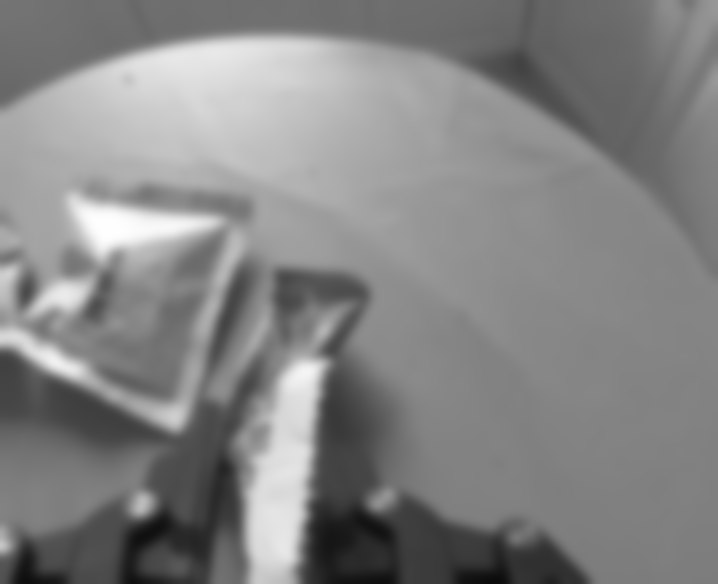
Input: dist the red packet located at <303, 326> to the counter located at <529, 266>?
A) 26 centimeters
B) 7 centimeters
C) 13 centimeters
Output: B
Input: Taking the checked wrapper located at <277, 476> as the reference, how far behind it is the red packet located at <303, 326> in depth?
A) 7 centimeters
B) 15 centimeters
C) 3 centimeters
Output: C
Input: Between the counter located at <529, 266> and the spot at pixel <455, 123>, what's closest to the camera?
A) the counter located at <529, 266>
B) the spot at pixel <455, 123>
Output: A
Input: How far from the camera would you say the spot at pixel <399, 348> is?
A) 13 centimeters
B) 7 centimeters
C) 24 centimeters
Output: A
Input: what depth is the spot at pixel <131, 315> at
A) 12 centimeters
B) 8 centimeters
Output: A
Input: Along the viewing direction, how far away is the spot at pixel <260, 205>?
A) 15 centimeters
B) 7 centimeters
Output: A
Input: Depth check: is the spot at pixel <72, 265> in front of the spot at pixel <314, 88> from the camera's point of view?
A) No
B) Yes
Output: B
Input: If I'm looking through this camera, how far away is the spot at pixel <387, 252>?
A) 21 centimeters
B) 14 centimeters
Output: B
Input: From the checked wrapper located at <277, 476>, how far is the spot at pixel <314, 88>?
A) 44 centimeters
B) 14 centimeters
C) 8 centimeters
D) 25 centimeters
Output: B
